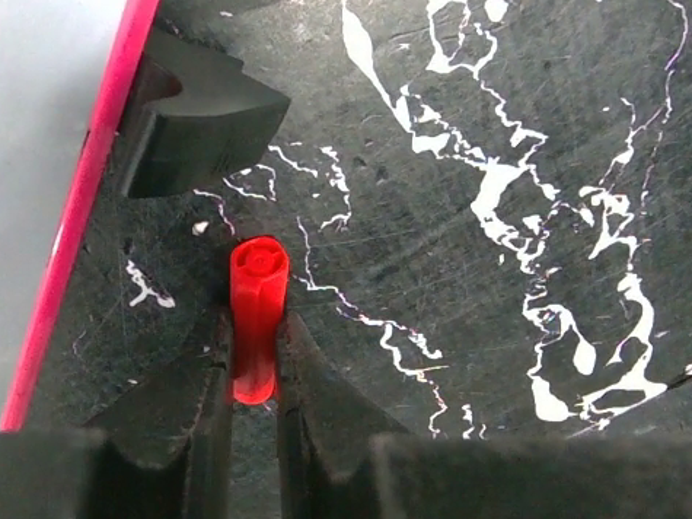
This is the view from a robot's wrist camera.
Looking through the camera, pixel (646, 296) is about 7 in away.
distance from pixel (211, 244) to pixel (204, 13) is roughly 2 in
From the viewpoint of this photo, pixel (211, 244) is 5 in away.
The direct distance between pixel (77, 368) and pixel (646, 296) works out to 6 in.
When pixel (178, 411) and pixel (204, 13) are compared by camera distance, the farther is pixel (204, 13).
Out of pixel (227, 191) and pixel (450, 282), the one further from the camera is pixel (450, 282).
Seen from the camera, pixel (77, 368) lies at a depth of 6 in.
